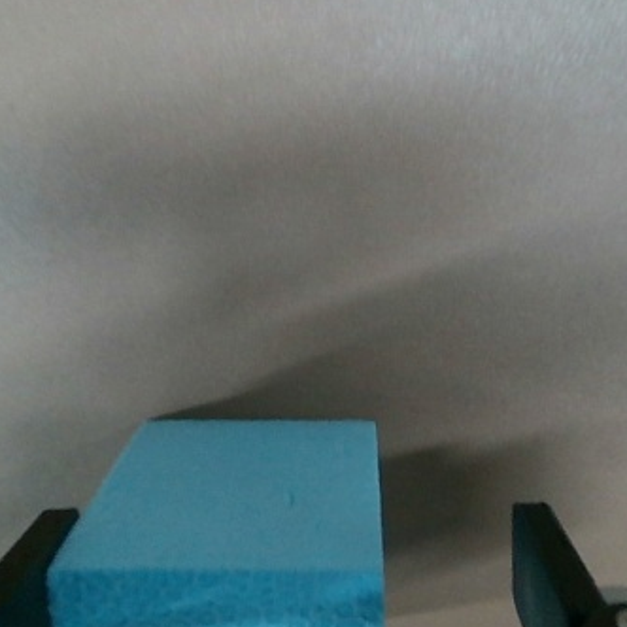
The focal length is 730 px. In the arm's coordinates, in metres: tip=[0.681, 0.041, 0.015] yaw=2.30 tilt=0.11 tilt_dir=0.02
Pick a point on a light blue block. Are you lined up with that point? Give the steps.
Light blue block: pixel (235, 548)
Where the gripper would land: (299, 514)
Offset right in the image: about -0.006 m
Offset up in the image: about 0.014 m, after correcting for the viewing angle (in raw pixels, the point is below the landing spot)
Image right, in the arm's axes = (cos(yaw), sin(yaw)) = (cos(2.30), sin(2.30)) = (-0.666, 0.746)
Image up, in the arm's axes = (-sin(yaw), cos(yaw)) = (-0.746, -0.666)
Move = offset right * image right + offset up * image up = -0.006 * (-0.666, 0.746) + 0.014 * (-0.746, -0.666) = (-0.006, -0.014) m
Goal = tip + move = (0.681, 0.041) + (-0.006, -0.014) = (0.675, 0.027) m
Distance to move = sqrt((-0.006)^2 + (-0.014)^2) = 0.015 m
Lined up (within 0.02 m)? 0.015 < 0.02, so yes
